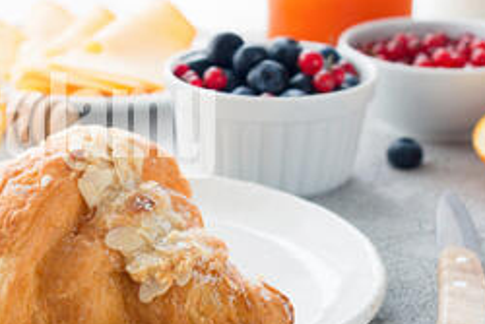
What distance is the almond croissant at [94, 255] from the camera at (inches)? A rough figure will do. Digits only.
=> 25
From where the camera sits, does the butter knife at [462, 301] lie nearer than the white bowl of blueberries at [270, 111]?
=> Yep
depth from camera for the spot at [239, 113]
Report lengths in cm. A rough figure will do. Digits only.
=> 81
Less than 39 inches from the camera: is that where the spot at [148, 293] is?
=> Yep
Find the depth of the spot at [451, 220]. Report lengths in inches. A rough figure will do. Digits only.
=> 30
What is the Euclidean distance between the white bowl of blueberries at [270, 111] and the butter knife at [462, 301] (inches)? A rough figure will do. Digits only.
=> 7
